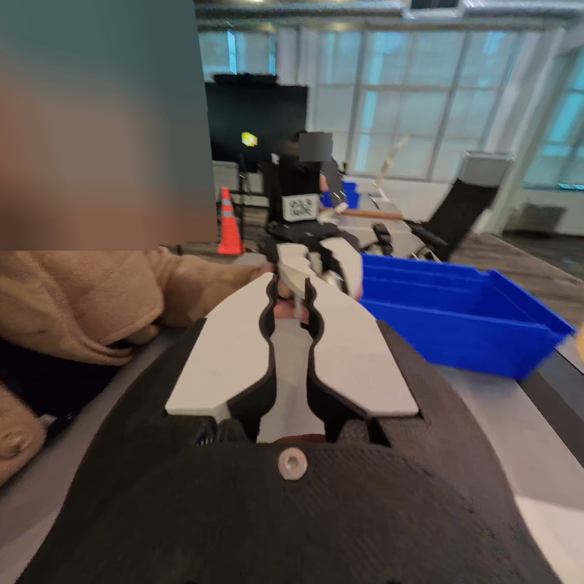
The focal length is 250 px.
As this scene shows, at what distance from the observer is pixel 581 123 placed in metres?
3.807

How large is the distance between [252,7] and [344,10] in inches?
48.96

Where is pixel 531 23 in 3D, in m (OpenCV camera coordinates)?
(3.050, -3.422, 3.124)

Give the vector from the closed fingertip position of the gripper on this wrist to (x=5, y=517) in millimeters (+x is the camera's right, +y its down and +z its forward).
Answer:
(-238, 194, 58)

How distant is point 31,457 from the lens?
0.728 ft

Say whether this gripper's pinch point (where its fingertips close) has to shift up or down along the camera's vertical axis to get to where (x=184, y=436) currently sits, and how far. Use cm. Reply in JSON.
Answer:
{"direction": "down", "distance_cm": 4.2}

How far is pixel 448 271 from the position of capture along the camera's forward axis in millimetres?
508

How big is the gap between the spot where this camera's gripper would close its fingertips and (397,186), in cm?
530.6

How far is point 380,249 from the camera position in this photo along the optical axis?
3.004 feet

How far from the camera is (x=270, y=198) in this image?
2293 millimetres

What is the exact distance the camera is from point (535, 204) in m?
4.219

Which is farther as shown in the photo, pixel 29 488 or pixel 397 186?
pixel 397 186

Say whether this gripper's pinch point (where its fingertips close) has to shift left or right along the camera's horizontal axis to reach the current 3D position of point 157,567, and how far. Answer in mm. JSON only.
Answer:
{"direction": "left", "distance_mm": 21}

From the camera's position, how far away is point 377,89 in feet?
13.490

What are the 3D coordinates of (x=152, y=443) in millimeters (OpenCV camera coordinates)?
(-32, 35, 57)

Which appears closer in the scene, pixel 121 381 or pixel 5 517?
pixel 5 517

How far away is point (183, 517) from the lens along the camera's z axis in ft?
0.141

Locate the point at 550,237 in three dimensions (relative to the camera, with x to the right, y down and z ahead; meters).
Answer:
(4.642, -0.980, 4.397)

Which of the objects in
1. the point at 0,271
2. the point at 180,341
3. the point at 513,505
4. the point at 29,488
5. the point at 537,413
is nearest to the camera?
the point at 513,505

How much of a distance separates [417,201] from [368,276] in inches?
197.16

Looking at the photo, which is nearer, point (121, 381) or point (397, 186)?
point (121, 381)

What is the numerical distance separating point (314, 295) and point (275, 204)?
2.327 metres

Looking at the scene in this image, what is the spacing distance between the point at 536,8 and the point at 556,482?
521.5 centimetres

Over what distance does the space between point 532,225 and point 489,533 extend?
6.147 m

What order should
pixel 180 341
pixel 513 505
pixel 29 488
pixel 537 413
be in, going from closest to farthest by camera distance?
1. pixel 513 505
2. pixel 180 341
3. pixel 29 488
4. pixel 537 413

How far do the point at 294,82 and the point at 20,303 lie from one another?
5.246 meters

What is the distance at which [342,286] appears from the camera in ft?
0.590
